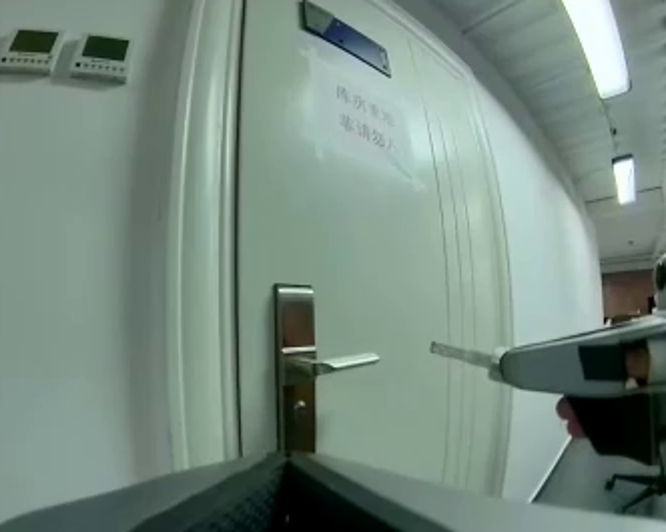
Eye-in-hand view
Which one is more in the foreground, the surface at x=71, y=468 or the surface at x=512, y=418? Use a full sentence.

Of the surface at x=71, y=468 and the surface at x=512, y=418, the lower depth value goes to the surface at x=71, y=468.

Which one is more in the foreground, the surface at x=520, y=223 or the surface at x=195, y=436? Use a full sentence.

Of the surface at x=520, y=223 and the surface at x=195, y=436, the lower depth value goes to the surface at x=195, y=436.

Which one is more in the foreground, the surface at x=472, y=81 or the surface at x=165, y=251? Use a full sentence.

Of the surface at x=472, y=81 and the surface at x=165, y=251, the lower depth value goes to the surface at x=165, y=251.

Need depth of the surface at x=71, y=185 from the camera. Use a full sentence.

The surface at x=71, y=185 appears at a camera distance of 29.0 centimeters.

